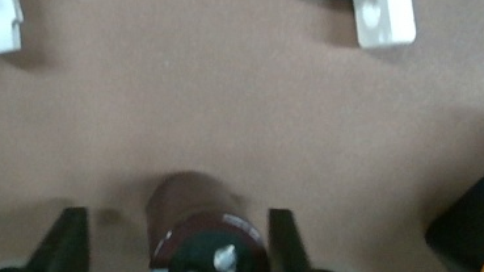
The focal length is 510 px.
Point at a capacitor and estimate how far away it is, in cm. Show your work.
Position in the image: (209, 259)
Edges: (150, 254), (264, 247)
Span in the image = sqrt((264 - 150)**2 + (254 - 247)**2) = 114 px
True span ~ 2.7 cm
Distance from the camera = focal length * true span / span in the image = 510 * 2.7 / 114 = 12.1 cm
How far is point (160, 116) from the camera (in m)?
0.17
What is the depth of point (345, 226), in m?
0.17
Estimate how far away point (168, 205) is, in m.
0.14
